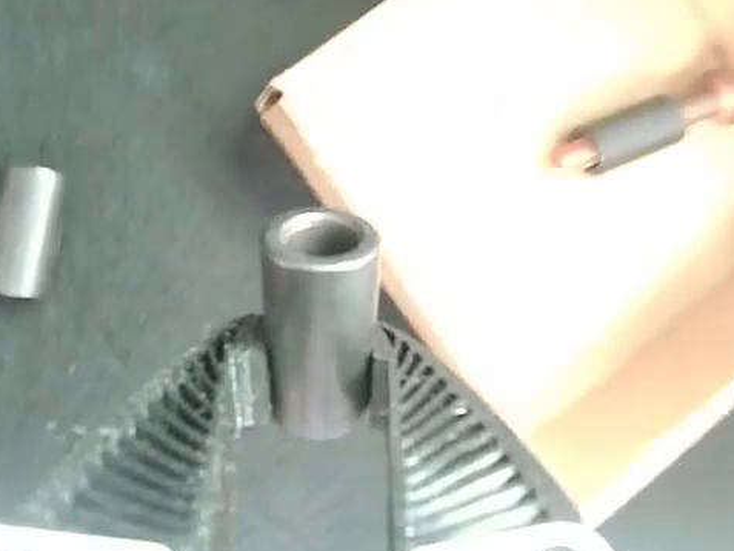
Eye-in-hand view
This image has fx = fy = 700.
How far should the jaws open to grab the dark sleeve at (320, 311)? No need to be exact. Answer: Somewhere near 2 centimetres.
Quick question, how long is the dark sleeve at (320, 311)? No need to be exact. Answer: About 4 centimetres, I think.
At what distance from the camera does the cardboard box at (457, 180) appear? No need to be exact. Answer: It's about 22 centimetres away.
Checking: how far is the dark sleeve at (320, 311) from my camera right now? No need to be exact. Answer: I'd estimate 11 centimetres.
